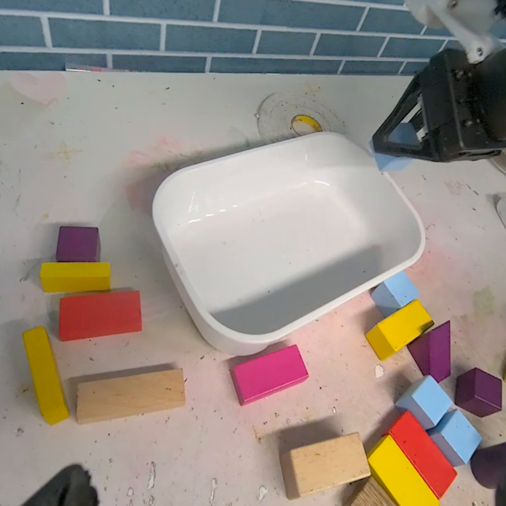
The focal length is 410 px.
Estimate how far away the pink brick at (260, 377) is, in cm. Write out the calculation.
Actual size ≈ 6.0 cm
Edges: (235, 387), (303, 361)
Apparent size = √((303 − 235)² + (387 − 361)²) = 73 px
Distance from the camera = focal length × actual size ÷ apparent size = 410 × 6.0 ÷ 73 = 33.7 cm
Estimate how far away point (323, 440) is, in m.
0.340
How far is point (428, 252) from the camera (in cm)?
48.5
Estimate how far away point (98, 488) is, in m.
0.280
